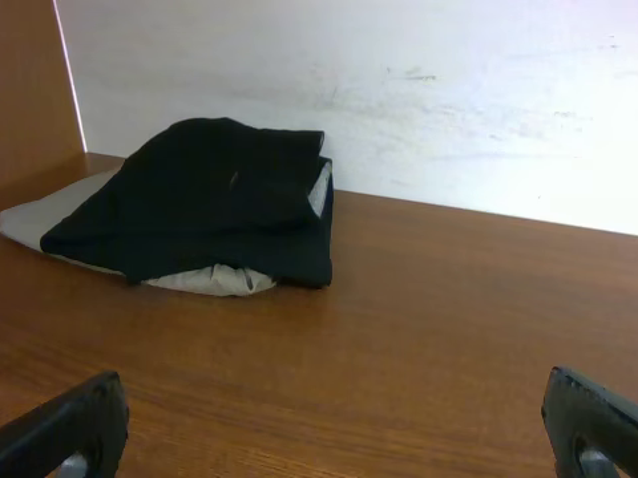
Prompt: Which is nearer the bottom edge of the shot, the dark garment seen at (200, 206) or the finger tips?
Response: The finger tips

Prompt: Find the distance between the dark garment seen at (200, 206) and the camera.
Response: 45.5cm

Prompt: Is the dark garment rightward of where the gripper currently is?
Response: No

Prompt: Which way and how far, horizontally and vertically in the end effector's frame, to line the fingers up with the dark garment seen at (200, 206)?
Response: 14.7cm to the left, 9.6cm down

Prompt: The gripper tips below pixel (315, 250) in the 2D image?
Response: Yes

